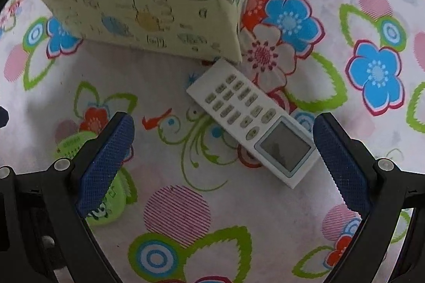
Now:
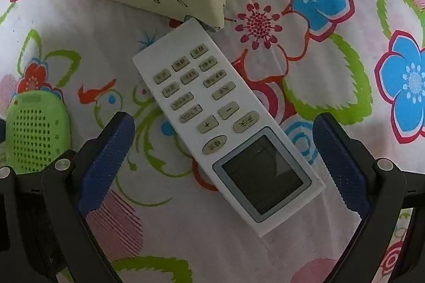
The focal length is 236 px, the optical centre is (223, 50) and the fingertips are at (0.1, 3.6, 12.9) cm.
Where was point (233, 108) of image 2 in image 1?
[259, 109]
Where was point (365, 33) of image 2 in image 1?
[334, 46]
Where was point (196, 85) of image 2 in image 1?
[234, 100]
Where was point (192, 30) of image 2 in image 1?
[223, 65]
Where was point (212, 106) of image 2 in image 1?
[246, 110]
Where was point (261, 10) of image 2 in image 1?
[262, 45]
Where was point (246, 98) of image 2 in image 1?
[266, 102]
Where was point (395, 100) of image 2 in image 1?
[364, 88]
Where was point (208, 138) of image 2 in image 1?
[248, 130]
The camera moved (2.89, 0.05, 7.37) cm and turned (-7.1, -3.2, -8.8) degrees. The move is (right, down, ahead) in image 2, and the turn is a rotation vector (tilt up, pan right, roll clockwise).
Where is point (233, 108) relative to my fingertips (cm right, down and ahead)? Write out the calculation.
Same point in image 1: (259, 109)
Lens distortion: small
Without the rotation = (259, 109) rotated by (7.1, 3.2, 8.8) degrees = (264, 85)
Shift in x = 264 - 233 = 31 px
Pixels from centre = 264 - 223 = 41 px
Depth = (focal length × move right - pixels from centre × move ahead) / shift = (236 × 2.89 - 41 × 7.37) / 31 = (682.04 - 302.17) / 31 = 379.87 / 31 = 12.3 cm
Right of the camera = (x - centre x) × depth / focal length = (233 - 223) × 12.3 / 236 = 0.5 cm
Down from the camera = (y - centre y) × depth / focal length = (108 - 50) × 12.3 / 236 = 3.0 cm
Offset = (right, down, depth) - fingertips = (0.5, 3.0, 12.3) - (0.1, 3.6, 12.9) = (0.4, -0.6, -0.6) cm
Between the fingers? yes
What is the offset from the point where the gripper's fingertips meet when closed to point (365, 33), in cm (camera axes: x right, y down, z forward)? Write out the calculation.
Same point in image 1: (334, 46)
Lens distortion: too large to triangulate
Depth by eye ≈ 14.9 cm
Right of the camera ≈ 10.3 cm
Down from the camera ≈ -1.2 cm
Offset = (right, down, depth) - fingertips = (10.3, -1.2, 14.9) - (0.1, 3.6, 12.9) = (10.2, -4.8, 2.0) cm
Between the fingers? no
